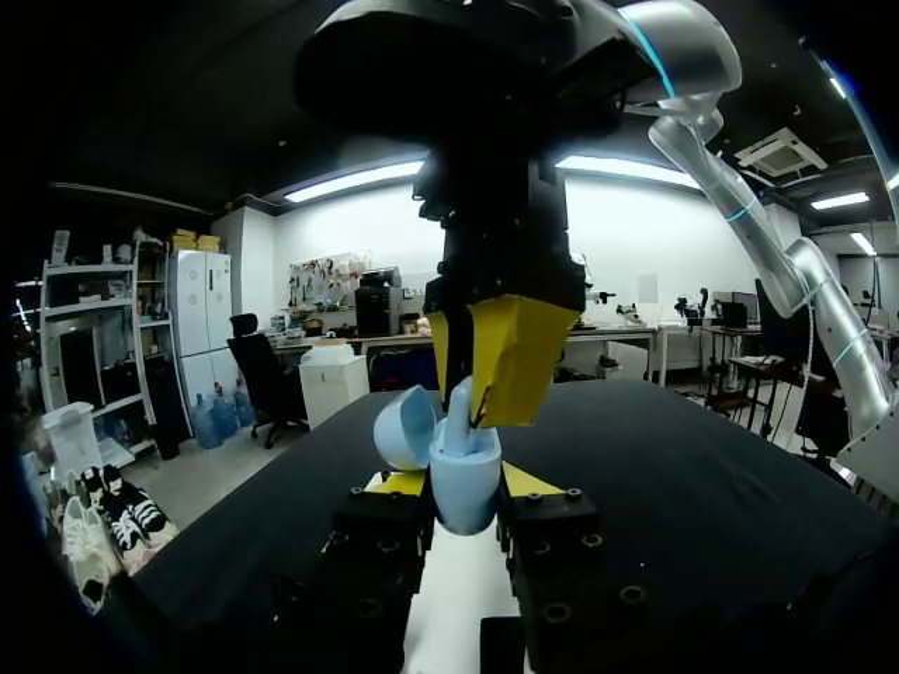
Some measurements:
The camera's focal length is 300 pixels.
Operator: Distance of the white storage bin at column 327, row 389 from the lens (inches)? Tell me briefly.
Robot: It's about 80.5 inches away.
